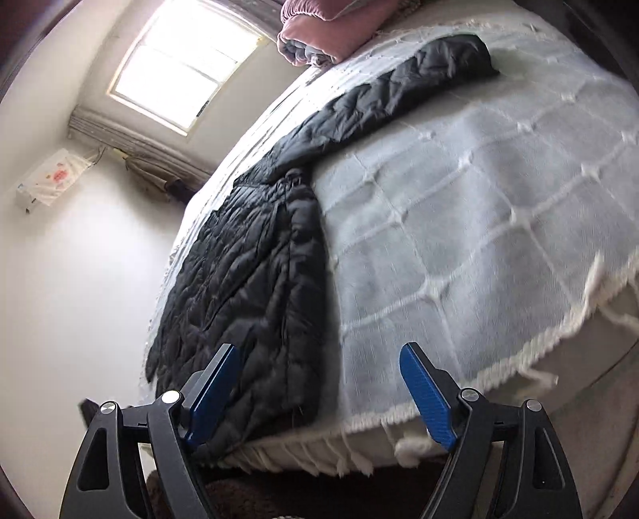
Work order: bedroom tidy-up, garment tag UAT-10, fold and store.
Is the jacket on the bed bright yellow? No, the jacket on the bed is black.
how far away is the point seen at (399, 92) from the jacket seen at (248, 279)
[cm] No need to be exact. ~29 cm
Let me know the depth of the jacket seen at (248, 279). [cm] No need to be exact. ~26 cm
Between the white grid-patterned cover seen at (479, 220) and the point seen at (399, 92), which is further from where the shot was taken? The point seen at (399, 92)
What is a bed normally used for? A bed is normally used for sleeping or resting.
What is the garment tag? UAT-10
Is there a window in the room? Yes, there is a window in the wall.
